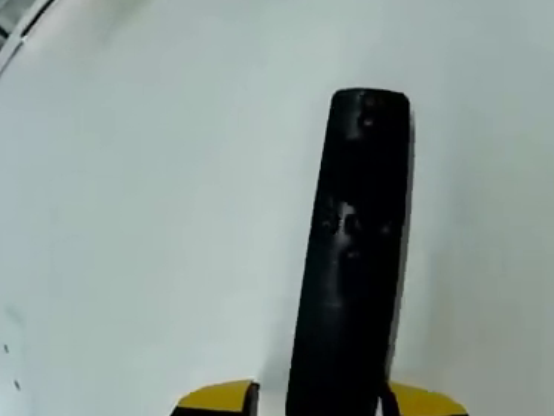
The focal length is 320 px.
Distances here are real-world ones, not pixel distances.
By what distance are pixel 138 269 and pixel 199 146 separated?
7.8cm

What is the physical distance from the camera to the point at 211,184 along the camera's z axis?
165mm

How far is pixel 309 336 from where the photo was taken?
11.2 cm

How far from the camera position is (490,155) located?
12.9cm

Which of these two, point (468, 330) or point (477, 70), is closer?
point (468, 330)

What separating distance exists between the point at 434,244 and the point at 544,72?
0.14 m

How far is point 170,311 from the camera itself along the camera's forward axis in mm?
154

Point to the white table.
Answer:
(131, 216)

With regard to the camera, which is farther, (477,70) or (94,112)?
(94,112)

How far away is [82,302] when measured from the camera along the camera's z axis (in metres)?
0.17

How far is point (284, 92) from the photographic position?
0.17 m

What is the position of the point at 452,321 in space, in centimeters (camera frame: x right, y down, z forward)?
(7.6, 5.0, 11.7)

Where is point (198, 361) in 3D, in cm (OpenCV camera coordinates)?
(-4.3, 7.7, 14.4)

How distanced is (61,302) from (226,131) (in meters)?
0.17

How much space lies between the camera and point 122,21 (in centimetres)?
24.5

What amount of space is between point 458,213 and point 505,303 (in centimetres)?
5.0

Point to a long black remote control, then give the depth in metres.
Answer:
(349,254), 0.116 metres

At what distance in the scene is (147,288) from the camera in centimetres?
16.1

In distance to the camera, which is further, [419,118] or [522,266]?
[419,118]
